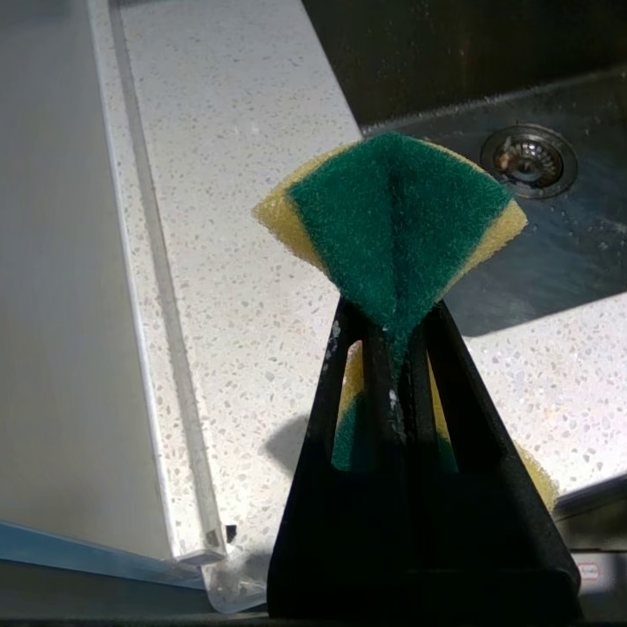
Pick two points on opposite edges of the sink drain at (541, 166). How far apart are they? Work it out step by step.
True span ≈ 11.4 cm
Edges: (497, 131), (566, 187)
Span in pixels = √((566 - 497)² + (187 - 131)²) = 89 px
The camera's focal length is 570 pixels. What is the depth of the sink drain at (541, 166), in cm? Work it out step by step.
Distance from the camera = focal length · true span / span in pixels = 570 · 11.4 / 89 = 73.0 cm
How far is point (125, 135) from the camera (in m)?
0.368
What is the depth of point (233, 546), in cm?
28.4
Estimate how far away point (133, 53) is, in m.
0.472
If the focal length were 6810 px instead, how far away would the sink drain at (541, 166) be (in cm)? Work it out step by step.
Distance from the camera = focal length · true span / span in pixels = 6810 · 11.4 / 89 = 872.3 cm
